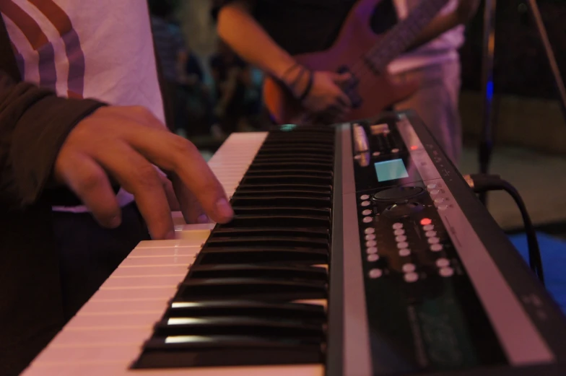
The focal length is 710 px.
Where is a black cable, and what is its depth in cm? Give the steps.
Location: (530, 230)
Endpoints: (485, 174), (543, 285)
Apparent size = √((543 − 485)² + (285 − 174)²) = 125 px
True size ≈ 10.3 cm
Depth = focal length × true size ÷ apparent size = 710 × 10.3 ÷ 125 = 58.5 cm
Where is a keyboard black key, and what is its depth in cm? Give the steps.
Location: (227, 351)
Endpoints: (143, 353), (323, 350)
Apparent size = √((323 − 143)² + (353 − 350)²) = 180 px
True size ≈ 9.3 cm
Depth = focal length × true size ÷ apparent size = 710 × 9.3 ÷ 180 = 36.7 cm
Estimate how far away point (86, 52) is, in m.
0.579
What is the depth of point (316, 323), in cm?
37.8
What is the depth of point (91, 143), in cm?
42.8
